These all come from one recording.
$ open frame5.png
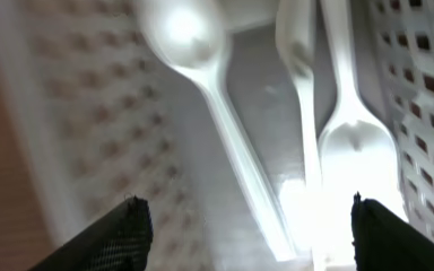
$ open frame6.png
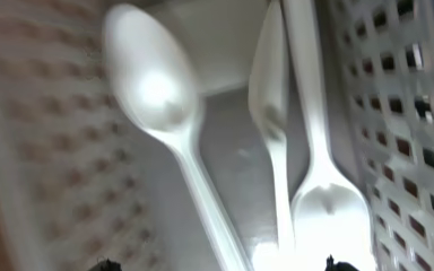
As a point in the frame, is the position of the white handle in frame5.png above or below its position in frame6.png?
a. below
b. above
b
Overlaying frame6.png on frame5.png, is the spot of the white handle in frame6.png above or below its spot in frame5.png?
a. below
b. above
a
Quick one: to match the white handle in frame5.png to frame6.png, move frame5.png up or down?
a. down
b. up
a
